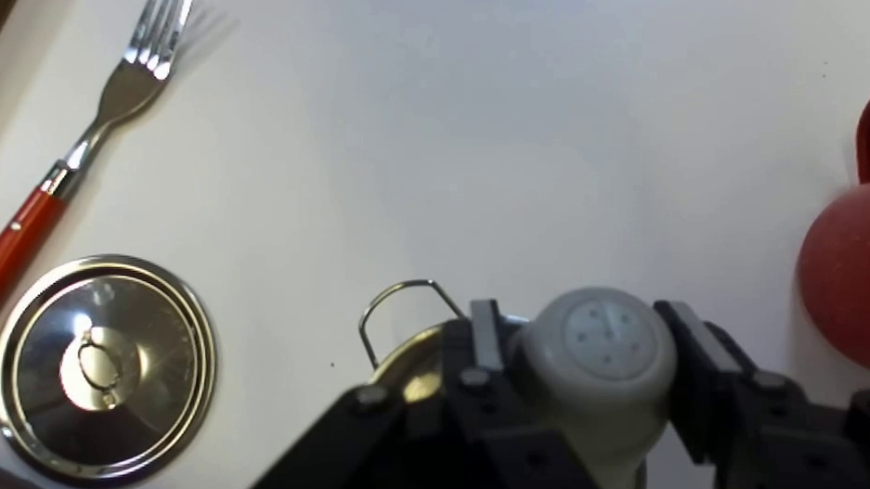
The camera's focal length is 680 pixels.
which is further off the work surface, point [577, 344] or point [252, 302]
point [577, 344]
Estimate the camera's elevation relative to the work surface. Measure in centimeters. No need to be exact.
29 cm
